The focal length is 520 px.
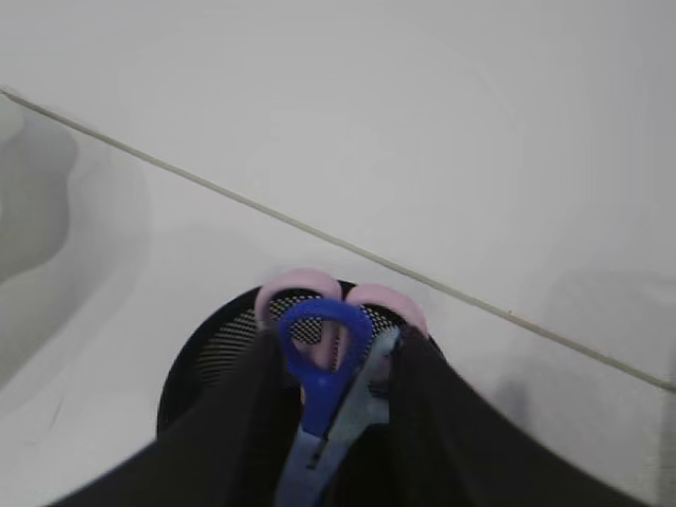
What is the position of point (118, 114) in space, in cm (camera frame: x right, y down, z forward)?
(-14.7, -7.9, 34.6)

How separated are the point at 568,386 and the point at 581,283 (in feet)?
0.21

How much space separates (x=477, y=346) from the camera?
10.54 inches

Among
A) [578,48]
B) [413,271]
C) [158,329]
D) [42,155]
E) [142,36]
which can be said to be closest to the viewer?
[158,329]

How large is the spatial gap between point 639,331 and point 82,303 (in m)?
0.29

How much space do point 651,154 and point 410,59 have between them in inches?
7.33

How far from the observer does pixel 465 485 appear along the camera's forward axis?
63 millimetres

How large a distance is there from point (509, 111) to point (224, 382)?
13.47 inches

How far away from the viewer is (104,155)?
12.72 inches

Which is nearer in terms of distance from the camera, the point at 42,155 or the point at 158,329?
the point at 158,329

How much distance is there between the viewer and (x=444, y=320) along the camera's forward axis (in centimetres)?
27.5

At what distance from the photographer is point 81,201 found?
301 millimetres

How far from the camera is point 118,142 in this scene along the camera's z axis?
0.33 m

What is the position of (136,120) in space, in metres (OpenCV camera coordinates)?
(-0.134, -0.074, 0.343)

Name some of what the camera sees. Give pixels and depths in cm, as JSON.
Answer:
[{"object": "pen holder", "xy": [212, 355], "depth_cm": 15.3}, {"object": "scissors", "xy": [322, 359], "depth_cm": 15.0}]

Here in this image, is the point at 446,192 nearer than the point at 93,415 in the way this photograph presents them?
No

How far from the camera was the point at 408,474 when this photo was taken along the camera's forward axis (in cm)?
10.5

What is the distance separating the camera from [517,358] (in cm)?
26.6
